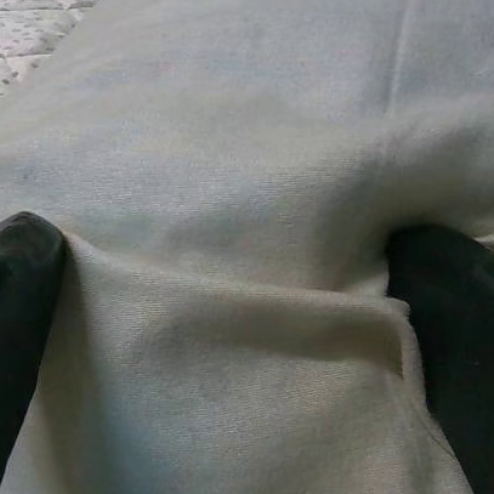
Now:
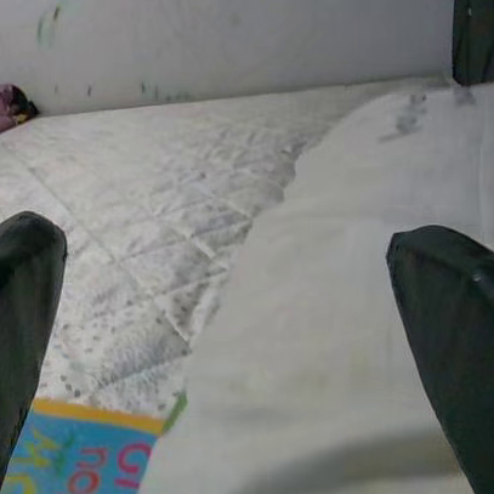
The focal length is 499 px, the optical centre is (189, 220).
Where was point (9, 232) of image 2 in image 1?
on the gripper
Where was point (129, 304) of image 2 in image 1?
out of view
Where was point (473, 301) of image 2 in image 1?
on the gripper
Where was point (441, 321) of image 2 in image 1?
on the gripper
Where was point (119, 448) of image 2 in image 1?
out of view
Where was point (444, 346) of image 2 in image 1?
on the gripper
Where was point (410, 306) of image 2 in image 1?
on the gripper
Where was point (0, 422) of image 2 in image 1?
on the gripper
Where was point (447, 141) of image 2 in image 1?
out of view
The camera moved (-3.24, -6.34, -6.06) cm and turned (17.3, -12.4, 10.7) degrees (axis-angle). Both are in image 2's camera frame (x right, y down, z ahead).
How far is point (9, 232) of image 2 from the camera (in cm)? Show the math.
Same point in image 1: it moves with the camera, so can't triangulate
Depth ≈ 8.8 cm
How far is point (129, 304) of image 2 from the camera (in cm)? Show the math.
Same point in image 1: out of view, so can't triangulate
Depth ≈ 52.9 cm
